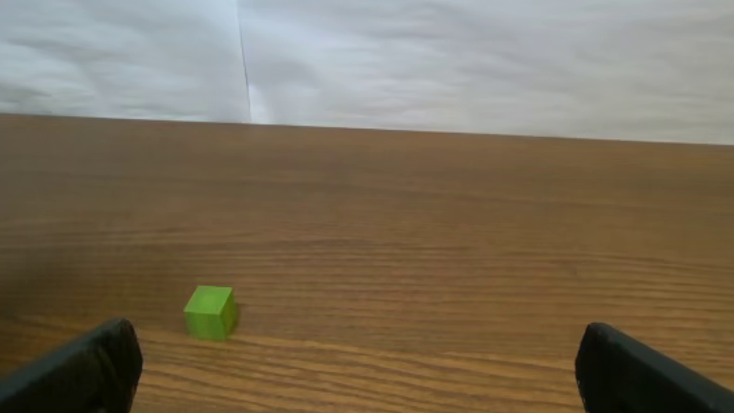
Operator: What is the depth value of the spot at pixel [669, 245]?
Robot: 16.4 inches.
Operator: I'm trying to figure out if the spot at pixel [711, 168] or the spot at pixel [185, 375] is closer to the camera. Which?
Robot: The spot at pixel [185, 375].
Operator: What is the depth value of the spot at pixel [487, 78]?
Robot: 23.0 inches.
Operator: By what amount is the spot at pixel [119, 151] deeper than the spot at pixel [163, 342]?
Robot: 10.0 inches.
